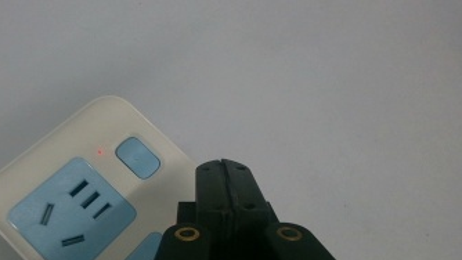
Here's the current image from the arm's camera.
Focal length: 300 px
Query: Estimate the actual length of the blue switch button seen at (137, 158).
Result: around 18 millimetres
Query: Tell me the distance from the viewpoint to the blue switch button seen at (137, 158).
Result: The depth is 122 millimetres.
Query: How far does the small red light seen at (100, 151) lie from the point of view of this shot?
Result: Close to 120 millimetres.
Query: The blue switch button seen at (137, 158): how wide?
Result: Something like 11 millimetres.
